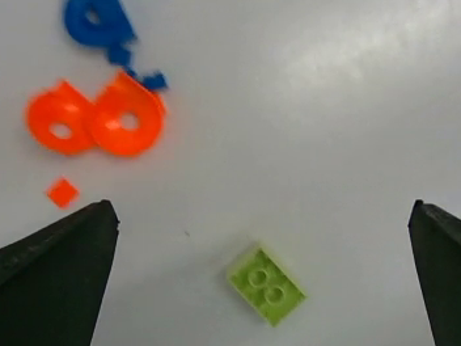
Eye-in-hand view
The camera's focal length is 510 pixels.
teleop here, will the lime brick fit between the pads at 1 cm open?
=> no
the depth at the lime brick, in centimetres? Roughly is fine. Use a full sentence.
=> Measured from the camera, the lime brick is 34 cm away.
